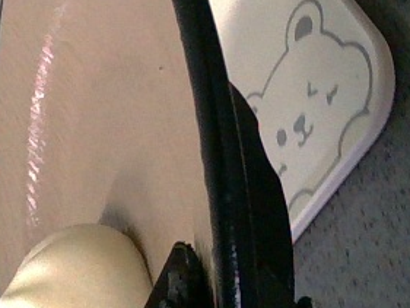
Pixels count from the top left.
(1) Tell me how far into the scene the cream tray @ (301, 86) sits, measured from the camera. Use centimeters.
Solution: 31.8 cm.
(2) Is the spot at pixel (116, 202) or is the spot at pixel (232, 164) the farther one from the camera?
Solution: The spot at pixel (116, 202).
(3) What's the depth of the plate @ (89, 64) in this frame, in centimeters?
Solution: 18.6 cm.
